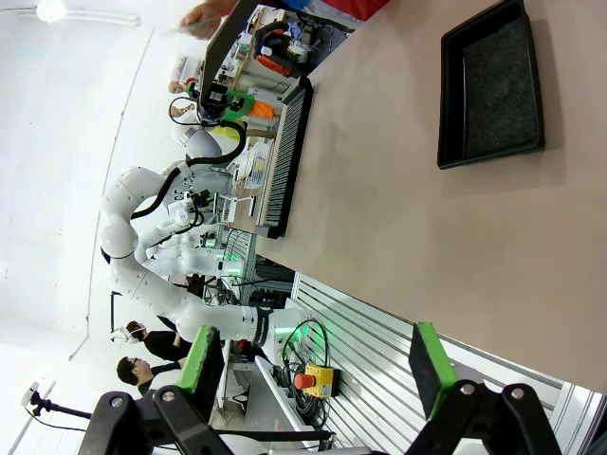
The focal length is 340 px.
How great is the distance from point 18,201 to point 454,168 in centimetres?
608.3

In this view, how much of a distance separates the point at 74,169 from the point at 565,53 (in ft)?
18.91

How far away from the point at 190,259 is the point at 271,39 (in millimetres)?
2822

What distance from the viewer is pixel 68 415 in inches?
106.89

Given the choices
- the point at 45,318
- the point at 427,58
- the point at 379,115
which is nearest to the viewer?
the point at 427,58

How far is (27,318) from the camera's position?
436.4 centimetres

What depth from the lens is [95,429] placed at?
7.3cm

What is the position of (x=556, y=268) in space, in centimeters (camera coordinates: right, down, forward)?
(21.0, 2.7, 23.1)

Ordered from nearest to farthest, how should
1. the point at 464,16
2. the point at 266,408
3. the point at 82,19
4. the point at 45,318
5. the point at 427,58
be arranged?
the point at 464,16 → the point at 427,58 → the point at 266,408 → the point at 82,19 → the point at 45,318

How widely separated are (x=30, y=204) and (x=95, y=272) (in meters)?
1.60

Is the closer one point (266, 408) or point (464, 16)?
point (464, 16)

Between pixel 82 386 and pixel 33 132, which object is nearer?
pixel 82 386

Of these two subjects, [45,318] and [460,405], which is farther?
[45,318]

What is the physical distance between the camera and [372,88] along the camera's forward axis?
60.2 centimetres

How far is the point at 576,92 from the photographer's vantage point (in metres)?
0.22

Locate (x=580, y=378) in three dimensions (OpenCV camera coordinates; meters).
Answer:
(0.213, 0.110, 0.184)

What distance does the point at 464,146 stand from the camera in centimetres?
35.0

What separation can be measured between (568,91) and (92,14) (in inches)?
246.18

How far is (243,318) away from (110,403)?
964 millimetres

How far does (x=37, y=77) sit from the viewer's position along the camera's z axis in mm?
3839

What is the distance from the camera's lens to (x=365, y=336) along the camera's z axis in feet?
2.45

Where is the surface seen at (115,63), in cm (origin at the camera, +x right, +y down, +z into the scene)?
(-299.3, -273.0, 431.8)

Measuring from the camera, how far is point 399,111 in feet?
1.65
